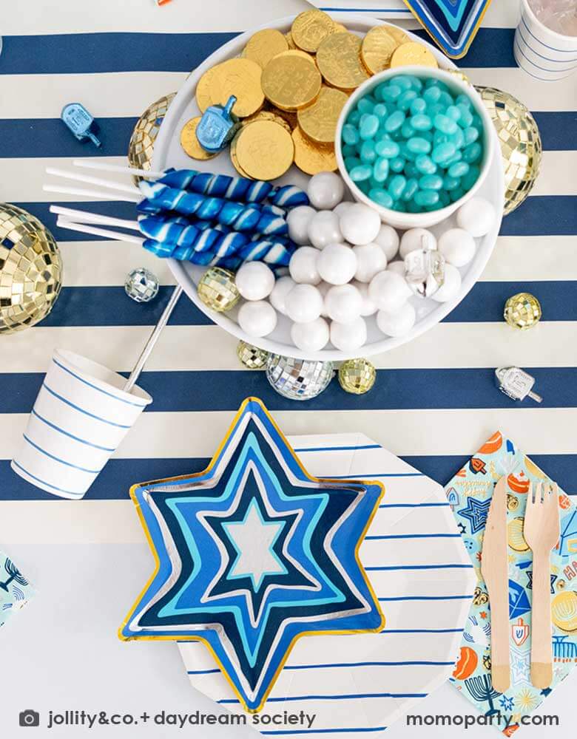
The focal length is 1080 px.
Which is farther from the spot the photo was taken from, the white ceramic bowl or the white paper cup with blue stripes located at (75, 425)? The white paper cup with blue stripes
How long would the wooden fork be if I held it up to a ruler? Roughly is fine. 0.16m
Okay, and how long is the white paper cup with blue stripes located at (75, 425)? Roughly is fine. 0.10m
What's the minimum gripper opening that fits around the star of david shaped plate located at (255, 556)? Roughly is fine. 0.19m
